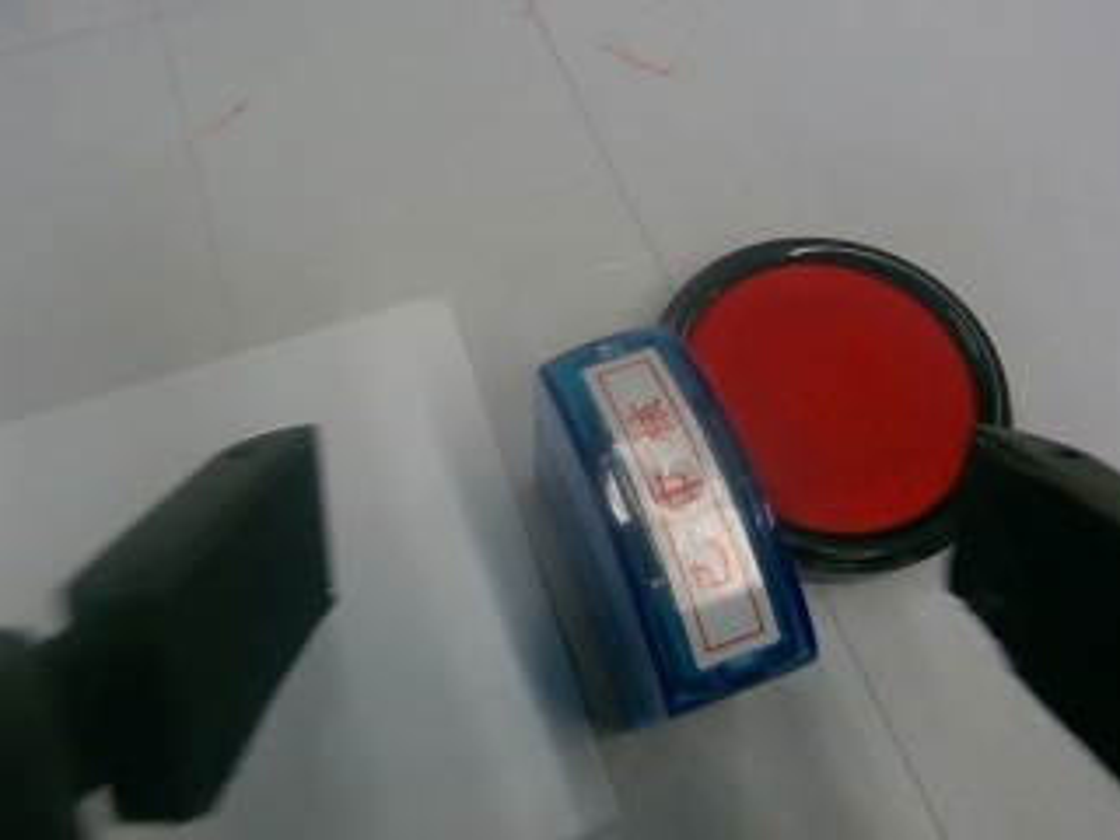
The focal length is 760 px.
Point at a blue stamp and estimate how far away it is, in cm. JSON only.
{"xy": [677, 526], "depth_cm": 8.7}
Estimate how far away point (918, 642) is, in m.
0.138
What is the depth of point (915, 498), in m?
0.135
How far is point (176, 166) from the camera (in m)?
0.177
